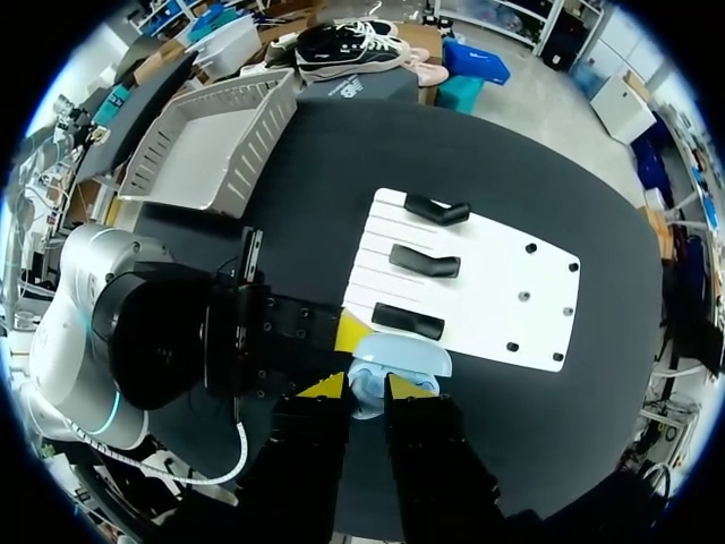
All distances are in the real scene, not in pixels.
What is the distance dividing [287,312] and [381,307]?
0.388 feet

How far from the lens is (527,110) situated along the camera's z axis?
1.057m

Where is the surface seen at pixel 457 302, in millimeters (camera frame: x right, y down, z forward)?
(97, 19, 247)

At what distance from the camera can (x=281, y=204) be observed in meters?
0.284

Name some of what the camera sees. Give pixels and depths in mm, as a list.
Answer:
- pale blue earbud case (399, 360): 107 mm
- white board (515, 299): 240 mm

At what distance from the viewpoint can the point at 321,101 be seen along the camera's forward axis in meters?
0.302

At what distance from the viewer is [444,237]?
254 mm

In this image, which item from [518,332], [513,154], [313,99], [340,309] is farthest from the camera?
[313,99]

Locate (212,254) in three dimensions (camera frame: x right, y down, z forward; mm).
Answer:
(-220, -43, 287)

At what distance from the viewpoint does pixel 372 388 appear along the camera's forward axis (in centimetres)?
11.0

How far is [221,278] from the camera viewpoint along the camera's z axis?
0.415ft

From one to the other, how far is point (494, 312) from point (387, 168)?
21.6cm

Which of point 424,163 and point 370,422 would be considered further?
point 424,163

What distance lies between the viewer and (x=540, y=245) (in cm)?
24.3

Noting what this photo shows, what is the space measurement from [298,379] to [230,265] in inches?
8.76

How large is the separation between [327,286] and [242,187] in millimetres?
175

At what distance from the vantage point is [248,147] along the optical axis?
9.41 inches

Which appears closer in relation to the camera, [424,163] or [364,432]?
[364,432]
